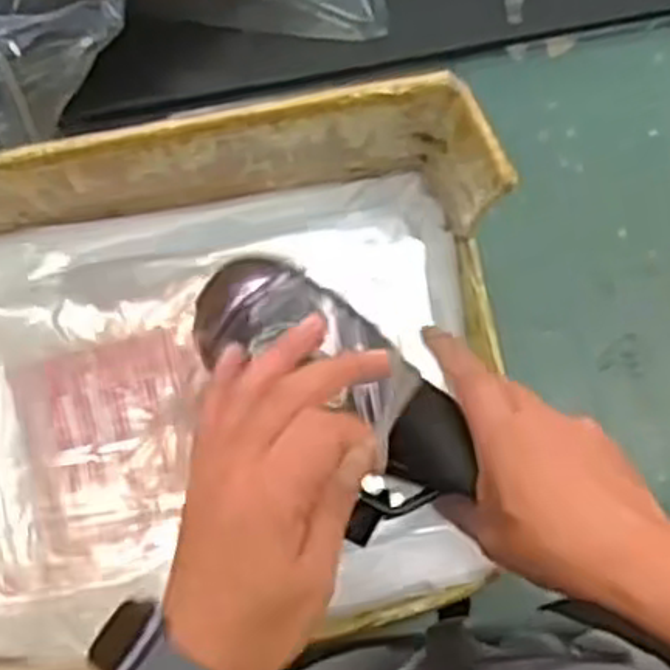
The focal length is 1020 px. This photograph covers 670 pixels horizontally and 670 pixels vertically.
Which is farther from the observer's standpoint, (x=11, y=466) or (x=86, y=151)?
(x=11, y=466)

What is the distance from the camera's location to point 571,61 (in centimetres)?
80.6

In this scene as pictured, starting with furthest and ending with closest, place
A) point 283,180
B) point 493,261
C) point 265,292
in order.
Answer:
point 493,261, point 283,180, point 265,292

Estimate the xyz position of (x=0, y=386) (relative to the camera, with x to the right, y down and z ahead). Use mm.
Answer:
(-239, 37, 705)

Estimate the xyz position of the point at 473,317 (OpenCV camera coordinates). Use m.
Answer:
(0.092, -0.011, 0.710)

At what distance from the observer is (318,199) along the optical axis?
738 mm

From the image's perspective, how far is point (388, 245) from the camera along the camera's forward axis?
74.0 cm

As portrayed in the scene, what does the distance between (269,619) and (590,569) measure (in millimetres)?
172

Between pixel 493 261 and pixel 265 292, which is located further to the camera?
pixel 493 261

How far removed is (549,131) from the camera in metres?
0.800

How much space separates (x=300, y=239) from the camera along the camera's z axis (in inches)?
29.31

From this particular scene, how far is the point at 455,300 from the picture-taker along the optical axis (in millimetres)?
733

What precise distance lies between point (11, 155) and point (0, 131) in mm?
86

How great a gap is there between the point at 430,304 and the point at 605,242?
0.149 meters

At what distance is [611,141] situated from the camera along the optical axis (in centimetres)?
80.3

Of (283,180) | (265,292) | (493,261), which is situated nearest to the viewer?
(265,292)

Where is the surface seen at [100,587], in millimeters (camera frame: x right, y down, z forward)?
(-164, 177, 691)

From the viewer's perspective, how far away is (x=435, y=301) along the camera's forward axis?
0.742 meters

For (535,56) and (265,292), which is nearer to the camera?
(265,292)

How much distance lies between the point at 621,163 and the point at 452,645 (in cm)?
40.7

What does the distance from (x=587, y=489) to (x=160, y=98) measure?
435 mm

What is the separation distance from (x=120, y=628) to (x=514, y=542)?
21.9 cm

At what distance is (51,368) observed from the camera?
0.714m
